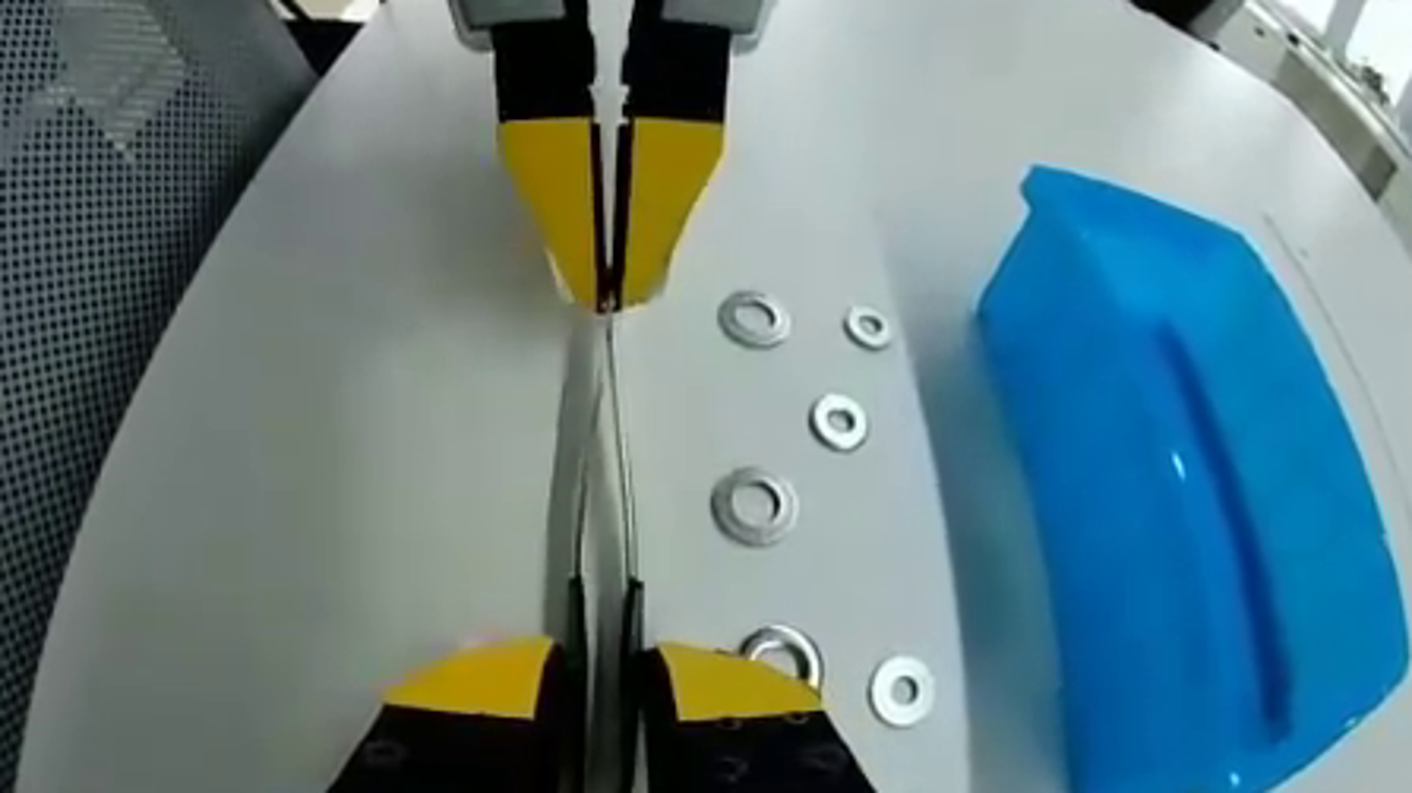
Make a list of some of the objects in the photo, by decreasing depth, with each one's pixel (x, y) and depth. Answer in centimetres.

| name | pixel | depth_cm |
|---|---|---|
| silver metal washer | [867, 326] | 18.4 |
| silver metal washer | [756, 320] | 18.1 |
| silver metal washer | [838, 421] | 16.3 |
| silver metal washer | [756, 507] | 14.6 |
| silver metal washer | [791, 649] | 12.6 |
| silver metal washer | [901, 690] | 12.0 |

